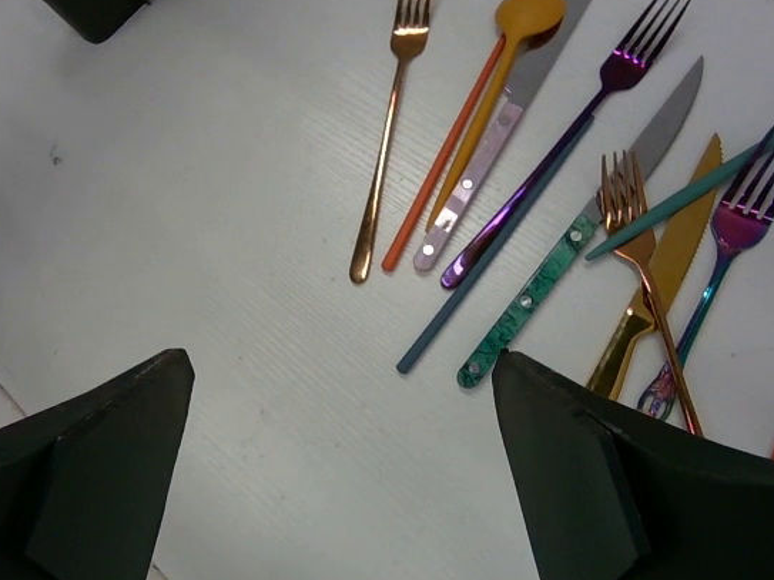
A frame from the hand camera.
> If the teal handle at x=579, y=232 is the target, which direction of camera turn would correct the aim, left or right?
right
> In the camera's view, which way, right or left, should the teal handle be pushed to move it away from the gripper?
right
